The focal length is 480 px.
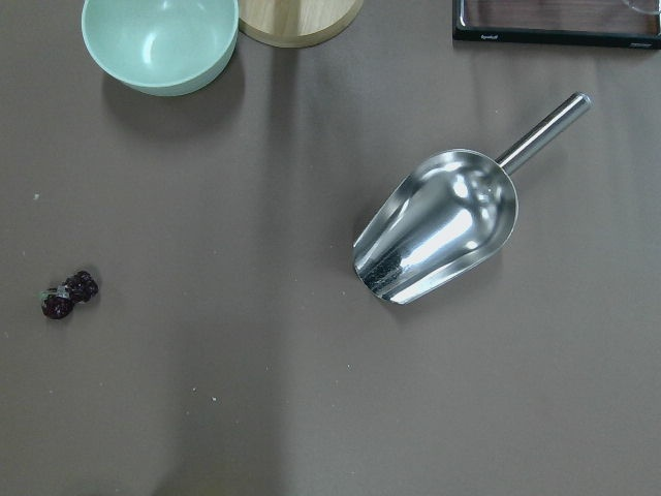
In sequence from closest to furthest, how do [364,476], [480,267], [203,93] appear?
[364,476]
[480,267]
[203,93]

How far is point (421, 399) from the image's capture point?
0.410m

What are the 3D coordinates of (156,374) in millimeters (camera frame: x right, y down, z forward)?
(-151, 111, 412)

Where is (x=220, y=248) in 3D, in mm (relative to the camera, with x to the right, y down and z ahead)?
(-100, 2, 431)

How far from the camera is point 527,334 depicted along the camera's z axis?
0.419 meters

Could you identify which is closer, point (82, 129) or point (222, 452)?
point (222, 452)

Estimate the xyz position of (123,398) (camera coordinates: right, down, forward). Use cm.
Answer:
(-17.8, 13.0, 40.8)

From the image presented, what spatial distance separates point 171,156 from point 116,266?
0.112 metres

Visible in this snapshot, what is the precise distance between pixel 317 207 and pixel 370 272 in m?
0.078

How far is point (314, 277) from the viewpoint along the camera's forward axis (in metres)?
0.427

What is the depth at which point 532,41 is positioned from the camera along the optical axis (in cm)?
46.6

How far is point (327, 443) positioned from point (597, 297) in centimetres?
27.0

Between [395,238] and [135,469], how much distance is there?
0.958ft

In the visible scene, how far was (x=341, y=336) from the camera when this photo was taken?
41.8cm

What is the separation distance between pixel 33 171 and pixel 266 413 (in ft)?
1.015

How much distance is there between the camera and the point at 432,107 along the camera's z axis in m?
0.456

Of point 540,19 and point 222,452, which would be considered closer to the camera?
point 222,452

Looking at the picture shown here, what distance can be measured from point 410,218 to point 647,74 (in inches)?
11.17

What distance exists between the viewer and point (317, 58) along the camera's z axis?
0.464m

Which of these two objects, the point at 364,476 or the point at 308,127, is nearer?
the point at 364,476

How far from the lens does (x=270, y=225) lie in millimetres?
435

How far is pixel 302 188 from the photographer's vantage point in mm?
441

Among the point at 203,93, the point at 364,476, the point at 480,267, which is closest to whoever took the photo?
the point at 364,476
